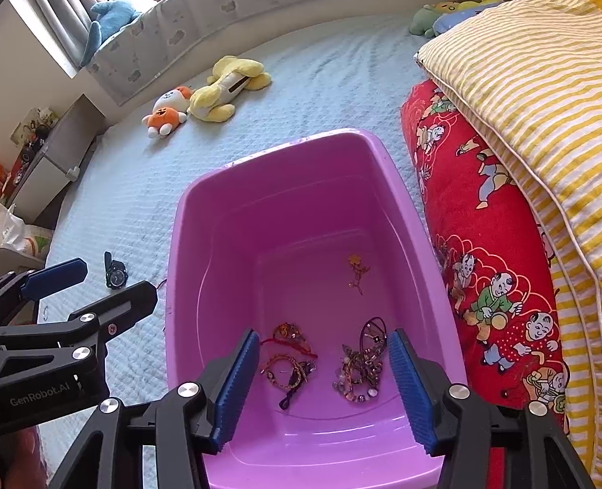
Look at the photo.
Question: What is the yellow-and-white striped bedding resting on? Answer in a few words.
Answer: Red patterned fabric

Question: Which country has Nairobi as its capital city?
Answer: Nairobi is the capital city of Kenya.

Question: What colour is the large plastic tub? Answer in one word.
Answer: Purple

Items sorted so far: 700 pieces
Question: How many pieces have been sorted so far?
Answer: So far, 700 pieces have been sorted.

Question: Which is the more faraway one, the spot at pixel x=217, y=408 or the spot at pixel x=189, y=65? Reply in plain English.
Answer: The spot at pixel x=189, y=65 is farther.

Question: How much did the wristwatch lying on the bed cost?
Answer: The photo doesn't show what the watch cost, so I can't tell.

Question: Compared with the spot at x=356, y=270, is the spot at pixel x=464, y=374 farther from the camera? True or false?
Answer: False

